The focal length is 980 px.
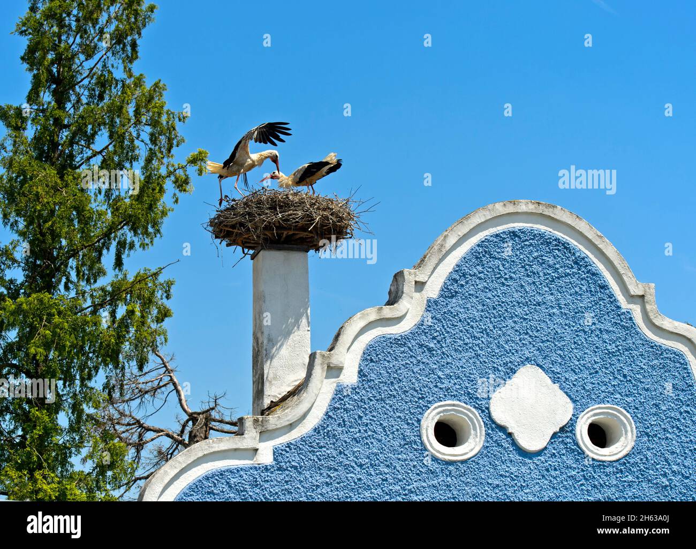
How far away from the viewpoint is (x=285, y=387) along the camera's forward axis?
11820 millimetres

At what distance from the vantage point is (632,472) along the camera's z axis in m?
10.1

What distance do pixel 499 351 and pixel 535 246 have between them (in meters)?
1.23

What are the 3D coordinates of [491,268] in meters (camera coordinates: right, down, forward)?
(1.49, -0.07, 10.20)

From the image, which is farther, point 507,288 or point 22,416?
point 22,416

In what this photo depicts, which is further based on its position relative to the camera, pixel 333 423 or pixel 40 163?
pixel 40 163

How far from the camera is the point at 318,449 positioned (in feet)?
30.3

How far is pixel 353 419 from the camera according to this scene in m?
9.39

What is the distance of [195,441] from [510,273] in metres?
7.26

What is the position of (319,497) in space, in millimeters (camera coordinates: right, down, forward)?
(-267, 2072, 9133)

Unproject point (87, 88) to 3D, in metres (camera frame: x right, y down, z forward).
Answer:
(-5.11, -3.63, 19.20)

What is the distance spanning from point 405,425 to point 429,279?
1.50 m

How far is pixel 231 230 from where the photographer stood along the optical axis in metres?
12.8

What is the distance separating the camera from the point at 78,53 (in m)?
19.1

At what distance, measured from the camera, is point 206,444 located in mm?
8992

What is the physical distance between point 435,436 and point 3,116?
12022 millimetres

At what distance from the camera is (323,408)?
9359mm

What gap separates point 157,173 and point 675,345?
11.3m

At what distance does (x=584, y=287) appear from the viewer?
10.4 m

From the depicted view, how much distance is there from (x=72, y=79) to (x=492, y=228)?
11533 mm

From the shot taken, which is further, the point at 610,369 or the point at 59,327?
the point at 59,327
